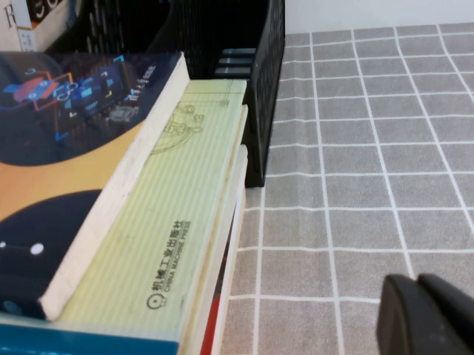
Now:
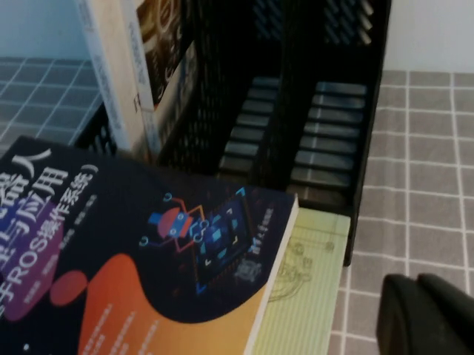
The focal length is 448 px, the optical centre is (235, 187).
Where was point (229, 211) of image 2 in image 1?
[105, 73]
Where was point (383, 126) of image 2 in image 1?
[290, 75]
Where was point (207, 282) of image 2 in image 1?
[69, 129]
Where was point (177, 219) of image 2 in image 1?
[39, 86]
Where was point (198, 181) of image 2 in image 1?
[70, 57]
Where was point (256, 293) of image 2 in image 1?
[131, 129]
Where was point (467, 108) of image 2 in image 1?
[369, 54]
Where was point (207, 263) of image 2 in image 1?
[71, 115]
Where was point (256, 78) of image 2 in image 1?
hidden
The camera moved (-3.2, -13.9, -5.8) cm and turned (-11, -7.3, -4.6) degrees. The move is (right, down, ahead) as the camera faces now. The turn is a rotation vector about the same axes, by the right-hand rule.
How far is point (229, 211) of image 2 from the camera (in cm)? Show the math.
Match in image 1: (105, 73)
Lens distortion: small
Corrected for the turn = (105, 73) rotated by (11, 7.3, 4.6) degrees = (171, -28)
Disparity in y = -28 - 211 = -239 px
Pixels from centre = -28 - 187 = -215 px
Depth = (focal length * move down - pixels from centre * move ahead) / disparity = (448 * (-13.9) - (-215) * (-5.8)) / (-239) = (-6227.2 - 1247) / (-239) = -7474.2 / (-239) = 31.3 cm
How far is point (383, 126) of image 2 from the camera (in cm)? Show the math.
Match in image 1: (290, 75)
Lens distortion: small
Corrected for the turn = (290, 75) rotated by (11, 7.3, 4.6) degrees = (369, -19)
Disparity in y = -19 - 126 = -145 px
Pixels from centre = -19 - 187 = -206 px
Depth = (focal length * move down - pixels from centre * move ahead) / disparity = (448 * (-13.9) - (-206) * (-5.8)) / (-145) = (-6227.2 - 1194.8) / (-145) = -7422 / (-145) = 51.2 cm
